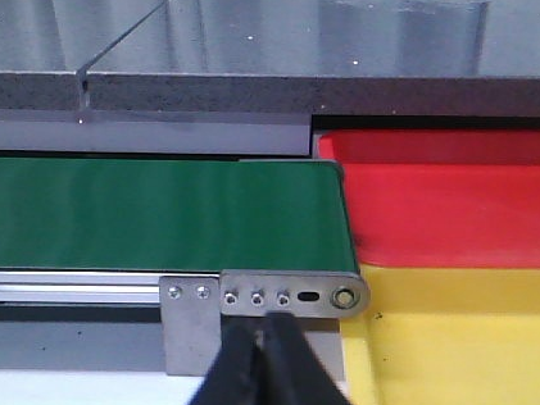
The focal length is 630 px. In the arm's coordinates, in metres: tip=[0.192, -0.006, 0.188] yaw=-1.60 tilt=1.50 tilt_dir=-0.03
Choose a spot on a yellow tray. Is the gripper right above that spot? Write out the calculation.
Yellow tray: pixel (516, 386)
Where the gripper would land: below the picture
Offset right in the picture ≈ 0.133 m
Offset up in the picture ≈ 0.187 m
Picture right, in the arm's axes = (cos(yaw), sin(yaw)) = (cos(-1.60), sin(-1.60)) = (-0.029, -1.000)
Picture up, in the arm's axes = (-sin(yaw), cos(yaw)) = (1.000, -0.029)
Move = offset right · picture right + offset up · picture up = 0.133 · (-0.029, -1.000) + 0.187 · (1.000, -0.029) = (0.183, -0.138) m
New position = tip + move = (0.192, -0.006) + (0.183, -0.138) = (0.375, -0.144) m
Distance to move = √(0.183² + (-0.138)²) = 0.229 m
Lined up (within 0.02 m)? 0.229 ≥ 0.02, so no
